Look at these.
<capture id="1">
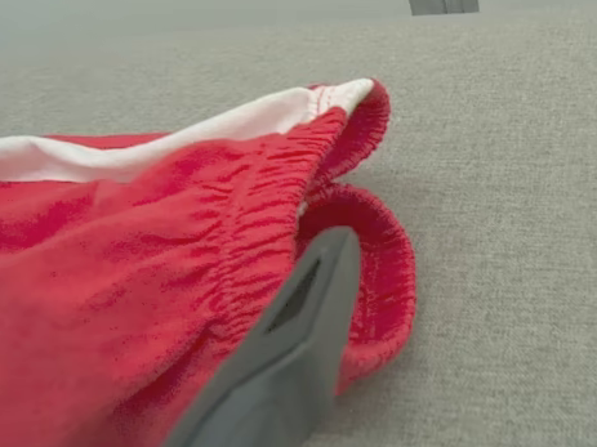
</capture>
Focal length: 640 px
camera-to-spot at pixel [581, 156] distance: 0.219 m
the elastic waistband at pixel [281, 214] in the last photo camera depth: 0.164 m
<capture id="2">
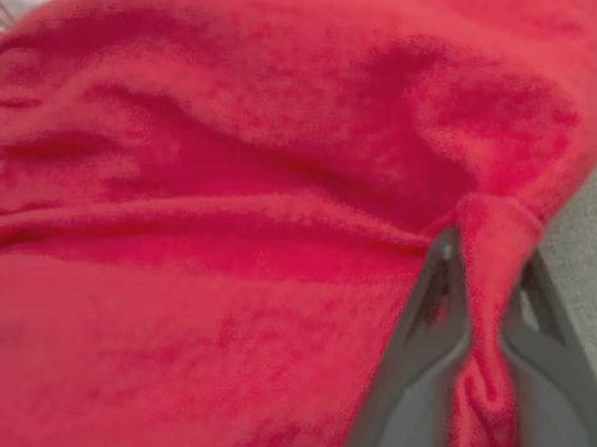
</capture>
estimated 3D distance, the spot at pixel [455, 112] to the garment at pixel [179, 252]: 0.062 m
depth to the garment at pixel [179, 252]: 0.130 m
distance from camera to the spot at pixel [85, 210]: 0.137 m
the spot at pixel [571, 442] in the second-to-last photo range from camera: 0.147 m
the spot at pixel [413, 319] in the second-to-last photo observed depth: 0.190 m
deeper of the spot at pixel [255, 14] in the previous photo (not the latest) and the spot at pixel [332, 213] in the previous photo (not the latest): The spot at pixel [255, 14] in the previous photo (not the latest)
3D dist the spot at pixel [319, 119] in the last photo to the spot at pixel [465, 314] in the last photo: 0.045 m
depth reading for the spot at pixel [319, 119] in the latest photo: 0.109 m
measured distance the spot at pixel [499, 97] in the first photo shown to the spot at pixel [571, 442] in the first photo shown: 0.164 m
